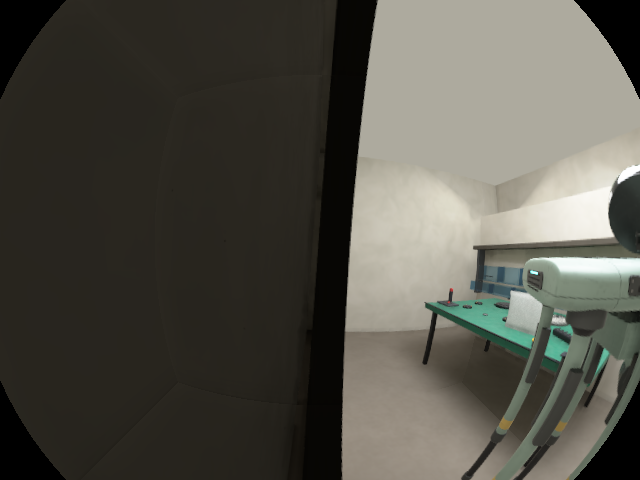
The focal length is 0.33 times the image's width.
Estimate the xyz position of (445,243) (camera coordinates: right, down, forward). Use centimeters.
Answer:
(213.7, 6.0, 315.1)

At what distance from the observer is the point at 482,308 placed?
1633mm

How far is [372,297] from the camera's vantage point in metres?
3.093

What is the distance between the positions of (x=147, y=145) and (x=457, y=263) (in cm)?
397.9

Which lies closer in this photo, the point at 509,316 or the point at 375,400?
the point at 509,316

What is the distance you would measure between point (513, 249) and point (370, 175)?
8.065 ft

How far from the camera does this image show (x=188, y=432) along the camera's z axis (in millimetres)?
77

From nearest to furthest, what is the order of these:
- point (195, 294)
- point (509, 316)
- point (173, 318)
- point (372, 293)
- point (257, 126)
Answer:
point (173, 318) → point (195, 294) → point (257, 126) → point (509, 316) → point (372, 293)

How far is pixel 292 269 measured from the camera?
0.679m

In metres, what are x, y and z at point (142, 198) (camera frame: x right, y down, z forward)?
(-0.076, -0.018, 0.067)

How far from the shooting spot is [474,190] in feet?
10.538

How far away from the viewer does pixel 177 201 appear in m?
0.094

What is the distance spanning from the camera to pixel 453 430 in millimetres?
831

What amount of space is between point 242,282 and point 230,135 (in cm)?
14.5

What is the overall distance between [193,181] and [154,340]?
0.299 ft

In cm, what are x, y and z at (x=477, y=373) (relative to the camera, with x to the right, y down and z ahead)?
(170.1, 144.2, 149.4)

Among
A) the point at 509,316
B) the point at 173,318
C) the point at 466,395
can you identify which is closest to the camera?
the point at 173,318

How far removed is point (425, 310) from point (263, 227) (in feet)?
11.697

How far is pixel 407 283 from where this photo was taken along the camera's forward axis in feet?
10.202

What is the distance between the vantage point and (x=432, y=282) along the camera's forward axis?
3.115 m

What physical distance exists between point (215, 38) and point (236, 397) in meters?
0.318

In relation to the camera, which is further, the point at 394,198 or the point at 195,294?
the point at 394,198

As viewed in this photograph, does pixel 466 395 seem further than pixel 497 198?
No
